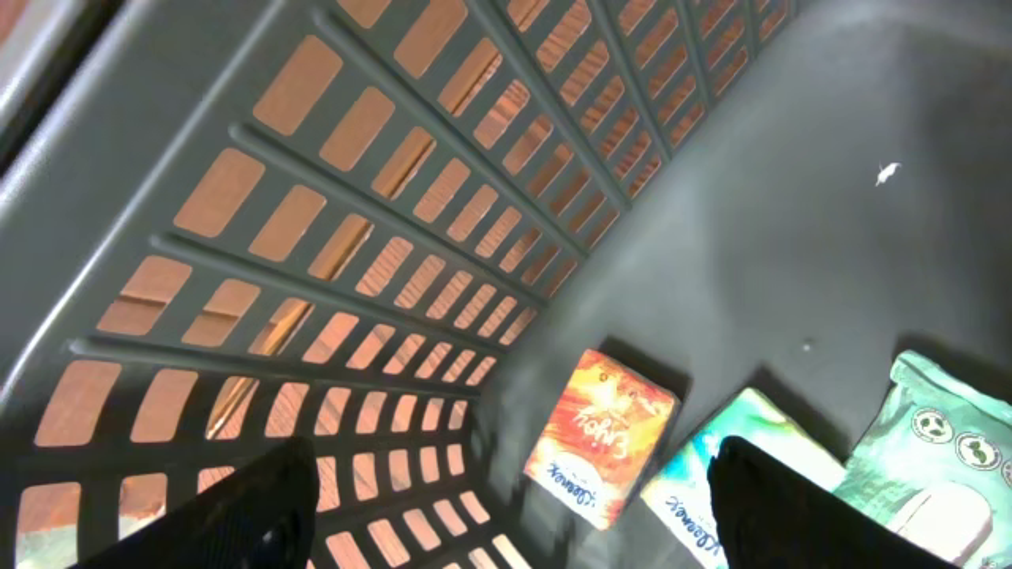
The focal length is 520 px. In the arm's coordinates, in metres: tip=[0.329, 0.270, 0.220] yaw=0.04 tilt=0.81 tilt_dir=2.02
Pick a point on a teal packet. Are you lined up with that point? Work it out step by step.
Teal packet: pixel (925, 482)
Spot straight below the gripper: (644, 444)
Offset right in the image ≈ 0.107 m
Offset up in the image ≈ -0.012 m
Image right, in the arm's axes = (cos(yaw), sin(yaw)) = (cos(0.04), sin(0.04)) = (0.999, 0.040)
Image up, in the arm's axes = (-sin(yaw), cos(yaw)) = (-0.040, 0.999)
Move = offset right × image right + offset up × image up = 0.107 × (0.999, 0.040) + (-0.012) × (-0.040, 0.999) = (0.107, -0.008) m
Goal = tip + move = (0.329, 0.270) + (0.107, -0.008) = (0.436, 0.262) m
Distance to move = √(0.107² + (-0.008)²) = 0.107 m
Lined up (within 0.02 m)? 0.107 ≥ 0.02, so no
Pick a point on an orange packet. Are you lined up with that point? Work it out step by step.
Orange packet: pixel (595, 444)
Spot straight below the gripper: (644, 444)
Offset right in the image ≈ -0.023 m
Offset up in the image ≈ 0.000 m
Image right, in the arm's axes = (cos(yaw), sin(yaw)) = (cos(0.04), sin(0.04)) = (0.999, 0.040)
Image up, in the arm's axes = (-sin(yaw), cos(yaw)) = (-0.040, 0.999)
Move = offset right × image right + offset up × image up = -0.023 × (0.999, 0.040) + 0.000 × (-0.040, 0.999) = (-0.023, -0.001) m
Goal = tip + move = (0.329, 0.270) + (-0.023, -0.001) = (0.306, 0.269) m
Distance to move = √((-0.023)² + (-0.001)²) = 0.023 m
Lined up (within 0.02 m)? 0.023 ≥ 0.02, so no
